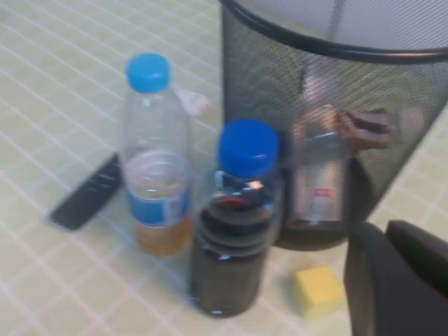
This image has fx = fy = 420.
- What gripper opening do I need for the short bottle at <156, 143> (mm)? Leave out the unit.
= 59
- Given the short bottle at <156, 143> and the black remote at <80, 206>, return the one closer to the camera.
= short bottle
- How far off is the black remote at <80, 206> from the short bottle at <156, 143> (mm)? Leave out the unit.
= 194
